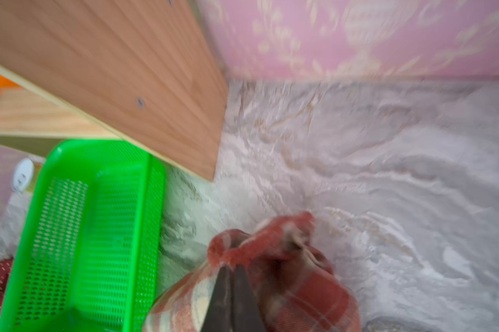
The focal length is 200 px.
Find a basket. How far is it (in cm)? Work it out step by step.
Position in the image: (82, 281)
Edges: (22, 234), (156, 264)
Size in the image = sqrt((156 - 22)**2 + (264 - 234)**2) = 137 px
Actual size ~ 25.1 cm
Distance = focal length * actual size / size in the image = 200 * 25.1 / 137 = 36.6 cm
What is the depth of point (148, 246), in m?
0.342
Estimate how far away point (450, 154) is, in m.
0.282
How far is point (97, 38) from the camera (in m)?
0.157
